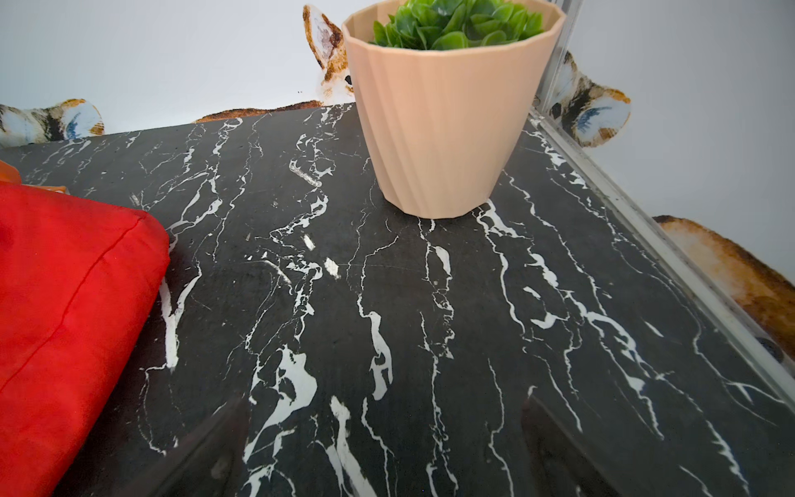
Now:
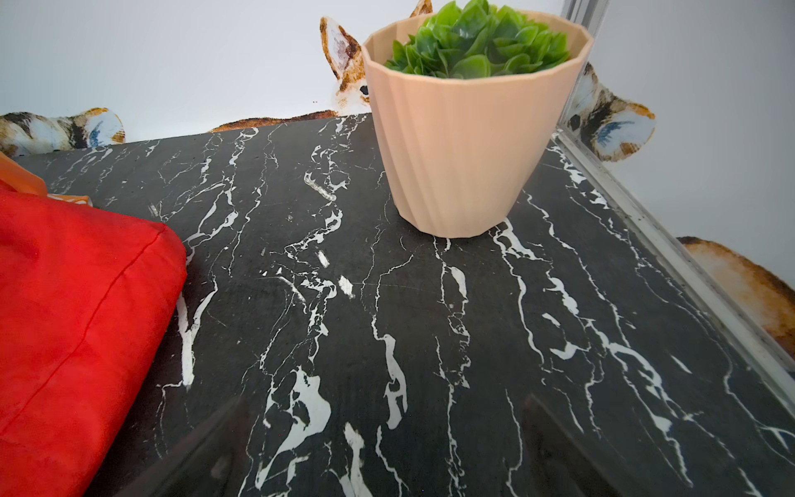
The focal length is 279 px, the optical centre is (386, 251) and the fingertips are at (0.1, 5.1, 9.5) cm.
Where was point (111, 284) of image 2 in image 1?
[90, 269]
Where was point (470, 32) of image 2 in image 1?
[449, 10]
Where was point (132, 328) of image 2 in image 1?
[113, 311]
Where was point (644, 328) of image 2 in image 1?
[620, 297]
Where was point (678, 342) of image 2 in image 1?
[651, 309]
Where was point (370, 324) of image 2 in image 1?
[356, 303]
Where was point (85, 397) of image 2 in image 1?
[64, 380]
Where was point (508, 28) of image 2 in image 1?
[485, 7]
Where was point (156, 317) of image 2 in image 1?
[138, 301]
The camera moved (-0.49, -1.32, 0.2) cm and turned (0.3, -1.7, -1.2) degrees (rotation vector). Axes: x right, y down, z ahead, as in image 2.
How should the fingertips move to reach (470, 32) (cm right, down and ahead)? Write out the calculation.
In image 1: (449, 10)
Lens distortion: small, but non-square pixels can throw off triangulation
Estimated depth ≈ 17.5 cm
Right of the camera ≈ 5.3 cm
Down from the camera ≈ -12.9 cm
From the fingertips = (right, down, depth) − fingertips = (5.3, -12.9, 17.5) − (0.1, 5.1, 9.5) = (5.2, -18.0, 8.0) cm
Between the fingers? no
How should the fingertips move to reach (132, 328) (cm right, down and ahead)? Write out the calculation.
In image 1: (113, 311)
Lens distortion: small, but non-square pixels can throw off triangulation
Estimated depth ≈ 17.2 cm
Right of the camera ≈ -15.7 cm
Down from the camera ≈ 4.4 cm
From the fingertips = (right, down, depth) − fingertips = (-15.7, 4.4, 17.2) − (0.1, 5.1, 9.5) = (-15.8, -0.7, 7.7) cm
Between the fingers? no
